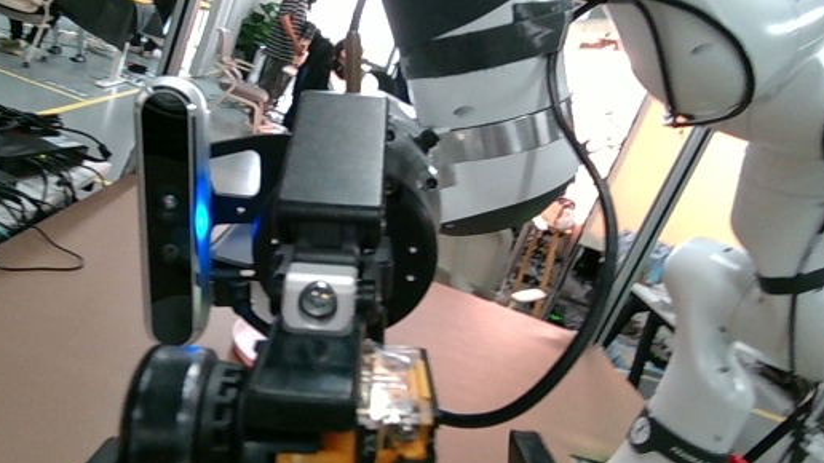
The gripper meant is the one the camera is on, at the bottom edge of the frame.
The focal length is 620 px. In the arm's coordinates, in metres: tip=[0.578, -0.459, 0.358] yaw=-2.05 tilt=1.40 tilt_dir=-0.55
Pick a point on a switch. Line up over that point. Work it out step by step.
Switch: at (331, 460)
Where the gripper would land: (328, 445)
Gap right in the picture ~ -0.005 m
Gap up in the picture ~ -0.038 m
Picture right, in the arm's axes = (cos(yaw), sin(yaw)) = (cos(-2.05), sin(-2.05)) = (-0.461, -0.887)
Picture up, in the arm's axes = (-sin(yaw), cos(yaw)) = (0.887, -0.461)
Move = gap right * picture right + gap up * picture up = -0.005 * (-0.461, -0.887) + (-0.038) * (0.887, -0.461) = (-0.031, 0.022) m
Goal = tip + move = (0.578, -0.459) + (-0.031, 0.022) = (0.547, -0.437) m
Distance to move = sqrt((-0.031)**2 + 0.022**2) = 0.038 m
Lined up before the move (within 0.02 m)? 0.038 >= 0.02, so no
